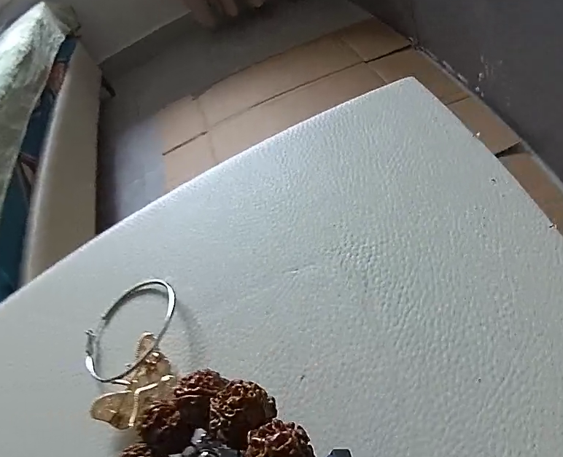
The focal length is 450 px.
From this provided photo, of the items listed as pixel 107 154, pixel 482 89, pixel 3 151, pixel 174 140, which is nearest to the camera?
pixel 3 151

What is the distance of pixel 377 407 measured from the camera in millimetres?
128

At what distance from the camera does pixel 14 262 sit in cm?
55.9

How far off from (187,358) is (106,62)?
161.5cm

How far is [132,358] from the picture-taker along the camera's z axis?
0.579 ft

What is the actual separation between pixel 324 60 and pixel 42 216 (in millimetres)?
778

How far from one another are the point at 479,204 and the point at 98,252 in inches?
7.35

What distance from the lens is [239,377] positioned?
0.503 ft

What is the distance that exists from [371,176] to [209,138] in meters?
0.919

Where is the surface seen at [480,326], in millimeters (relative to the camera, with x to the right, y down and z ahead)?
(64, 28, 132)

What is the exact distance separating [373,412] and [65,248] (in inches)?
27.15

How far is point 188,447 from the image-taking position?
5.06 inches

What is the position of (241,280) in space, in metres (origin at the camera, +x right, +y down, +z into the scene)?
(-0.016, 0.021, 0.179)

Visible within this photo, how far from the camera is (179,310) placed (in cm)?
18.2

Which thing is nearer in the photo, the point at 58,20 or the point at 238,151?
the point at 238,151

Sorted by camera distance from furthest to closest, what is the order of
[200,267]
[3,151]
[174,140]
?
1. [174,140]
2. [3,151]
3. [200,267]

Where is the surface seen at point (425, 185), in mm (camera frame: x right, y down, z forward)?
(57, -19, 174)

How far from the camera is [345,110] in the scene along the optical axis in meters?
0.220

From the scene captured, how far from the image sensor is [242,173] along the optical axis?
21.9 centimetres

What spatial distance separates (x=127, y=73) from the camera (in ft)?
5.043

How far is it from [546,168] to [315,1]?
1012mm

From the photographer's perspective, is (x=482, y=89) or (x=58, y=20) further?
(x=58, y=20)

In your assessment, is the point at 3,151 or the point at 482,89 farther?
the point at 482,89
